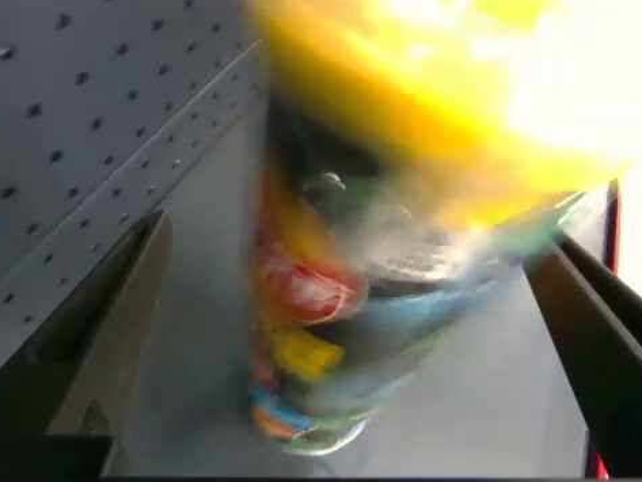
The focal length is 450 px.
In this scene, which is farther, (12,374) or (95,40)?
(95,40)

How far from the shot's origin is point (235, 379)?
0.231 metres

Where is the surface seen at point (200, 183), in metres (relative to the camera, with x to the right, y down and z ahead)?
(-0.084, -0.039, 0.306)

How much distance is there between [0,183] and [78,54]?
6.2 centimetres

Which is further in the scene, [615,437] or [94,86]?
[94,86]

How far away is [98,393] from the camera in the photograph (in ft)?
0.260

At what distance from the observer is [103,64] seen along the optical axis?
199 mm

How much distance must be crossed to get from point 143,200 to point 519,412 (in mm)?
247

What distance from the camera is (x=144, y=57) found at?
8.79 inches

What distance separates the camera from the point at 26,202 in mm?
186

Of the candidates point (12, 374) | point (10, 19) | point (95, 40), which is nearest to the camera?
point (12, 374)

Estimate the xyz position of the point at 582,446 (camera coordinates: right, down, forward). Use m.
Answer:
(0.139, 0.109, 0.234)

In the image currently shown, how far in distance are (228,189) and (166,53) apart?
0.320 feet

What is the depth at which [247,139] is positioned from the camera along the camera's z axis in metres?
0.341

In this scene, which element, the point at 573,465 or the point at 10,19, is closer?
the point at 10,19

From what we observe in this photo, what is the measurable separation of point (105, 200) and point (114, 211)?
1.2 centimetres

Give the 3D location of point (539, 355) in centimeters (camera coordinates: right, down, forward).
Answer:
(13.0, 6.8, 26.2)

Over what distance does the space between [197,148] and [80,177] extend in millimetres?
105

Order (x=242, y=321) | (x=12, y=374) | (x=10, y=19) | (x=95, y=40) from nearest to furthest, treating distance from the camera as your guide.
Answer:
(x=12, y=374) → (x=10, y=19) → (x=95, y=40) → (x=242, y=321)

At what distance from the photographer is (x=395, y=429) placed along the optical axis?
22.7 centimetres

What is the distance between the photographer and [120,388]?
0.088m

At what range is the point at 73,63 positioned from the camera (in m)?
0.184

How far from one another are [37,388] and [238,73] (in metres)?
0.290
